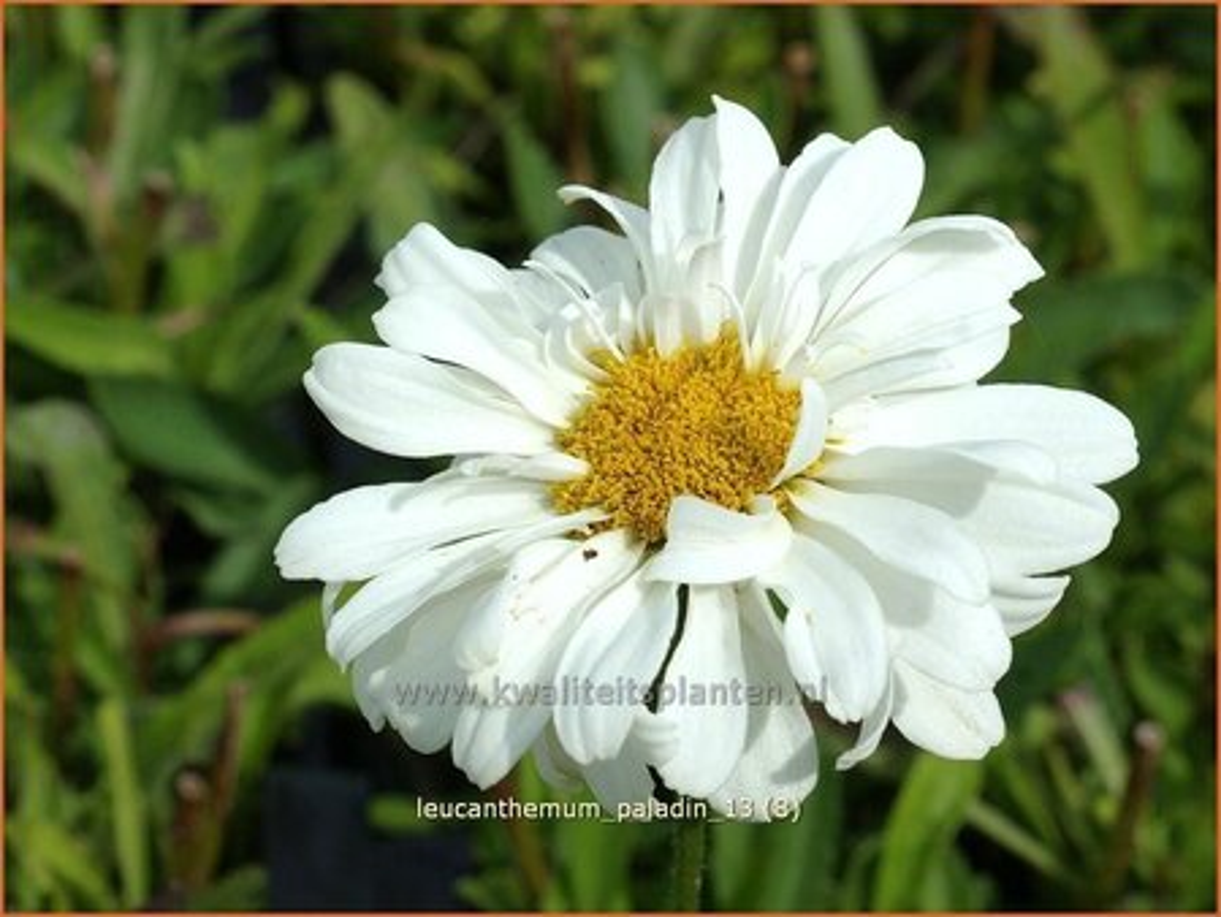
### Do you think point 831,533 or the green leaf @ 1092,126 is closer to the camera?
A: the green leaf @ 1092,126
B: point 831,533
B

### Find the distance between the white petal @ 994,505 and the camera.
A: 7.5cm
B: 24.1cm
C: 13.4cm
D: 4.2cm
B

### Where along the depth axis is the white daisy flower, counting from the camera?
A: 24.9cm
B: 14.3cm
A

### The white daisy flower @ 701,476 and the yellow pollen disc @ 676,435: distance?
0.4cm

